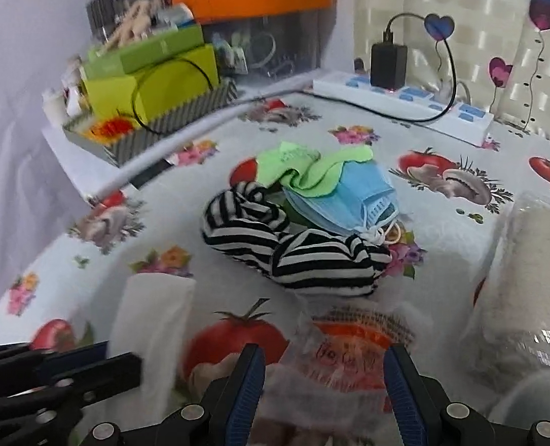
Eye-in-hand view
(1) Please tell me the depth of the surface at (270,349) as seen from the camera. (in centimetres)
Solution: 17.0 cm.
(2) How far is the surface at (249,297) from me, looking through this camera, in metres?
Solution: 0.199 m.
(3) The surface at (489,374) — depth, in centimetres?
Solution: 11.7 cm.
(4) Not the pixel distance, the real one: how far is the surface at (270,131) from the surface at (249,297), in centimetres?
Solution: 23.2 cm.
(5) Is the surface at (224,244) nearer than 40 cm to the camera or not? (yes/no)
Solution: Yes.
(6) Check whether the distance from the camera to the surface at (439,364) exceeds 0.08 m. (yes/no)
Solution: Yes.
